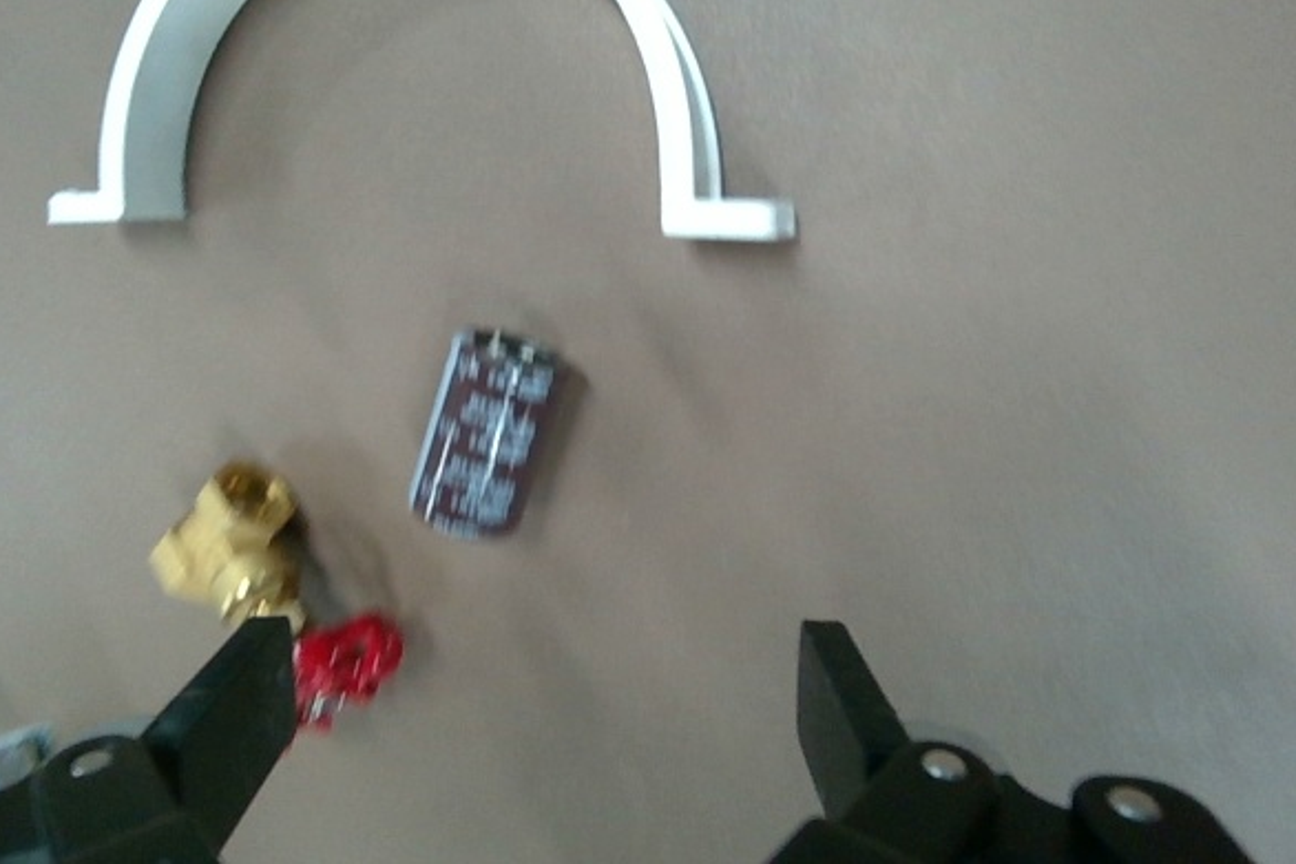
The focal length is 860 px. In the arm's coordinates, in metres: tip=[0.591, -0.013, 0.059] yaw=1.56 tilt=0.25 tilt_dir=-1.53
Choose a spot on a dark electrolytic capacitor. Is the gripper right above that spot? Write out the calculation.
Dark electrolytic capacitor: pixel (487, 432)
Going straight down, the gripper lands at: (623, 550)
Gap right in the image ≈ -0.026 m
Gap up in the image ≈ 0.037 m
Image right, in the arm's axes = (cos(yaw), sin(yaw)) = (cos(1.56), sin(1.56)) = (0.011, 1.000)
Image up, in the arm's axes = (-sin(yaw), cos(yaw)) = (-1.000, 0.011)
Move = gap right × image right + gap up × image up = -0.026 × (0.011, 1.000) + 0.037 × (-1.000, 0.011) = (-0.037, -0.026) m
Goal = tip + move = (0.591, -0.013) + (-0.037, -0.026) = (0.554, -0.039) m
Distance to move = √((-0.037)² + (-0.026)²) = 0.045 m
Lined up (within 0.02 m)? 0.045 ≥ 0.02, so no
